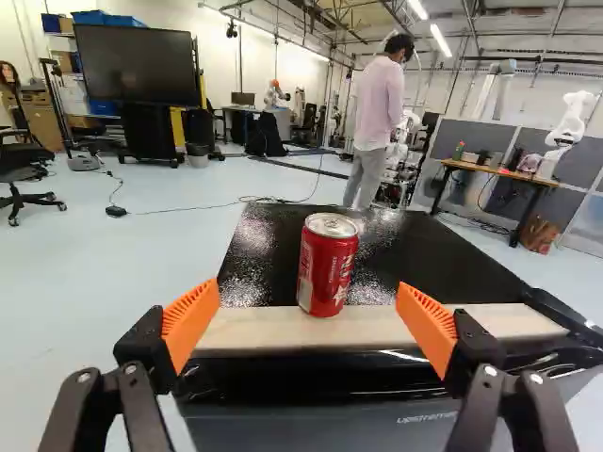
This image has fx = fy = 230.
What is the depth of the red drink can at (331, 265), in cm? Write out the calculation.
True size ≈ 5.7 cm
Opposite edges: (299, 262), (352, 267)
Apparent size = √((352 - 299)² + (267 - 262)²) = 53 px
Depth = focal length · true size / apparent size = 230 · 5.7 / 53 = 24.7 cm
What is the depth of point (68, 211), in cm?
206.4
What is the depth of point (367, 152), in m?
2.099
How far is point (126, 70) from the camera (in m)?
2.952
